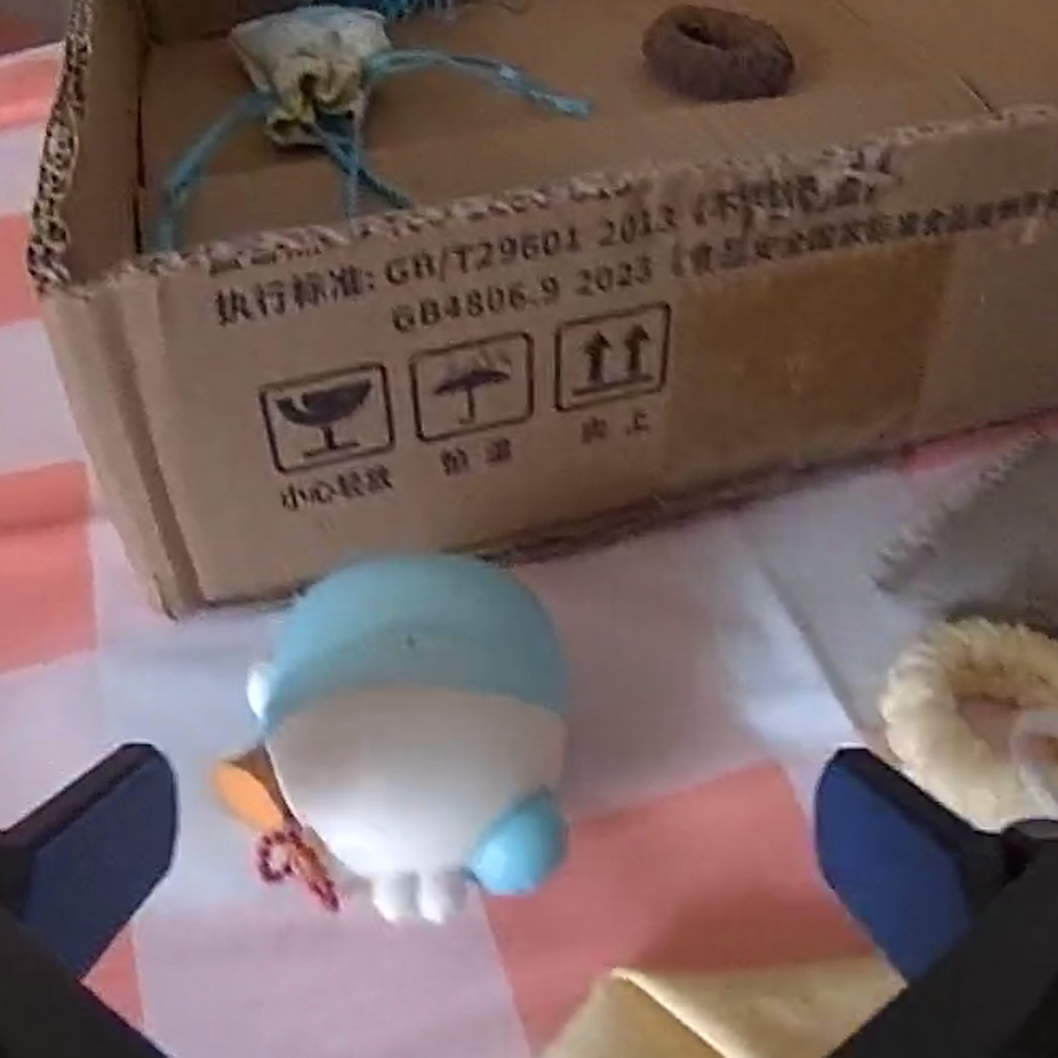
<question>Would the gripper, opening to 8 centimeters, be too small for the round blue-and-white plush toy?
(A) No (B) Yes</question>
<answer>(A) No</answer>
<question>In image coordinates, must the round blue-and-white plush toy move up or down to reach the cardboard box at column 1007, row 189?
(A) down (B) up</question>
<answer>(B) up</answer>
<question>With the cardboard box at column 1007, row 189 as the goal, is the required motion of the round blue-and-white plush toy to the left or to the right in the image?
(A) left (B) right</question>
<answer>(B) right</answer>
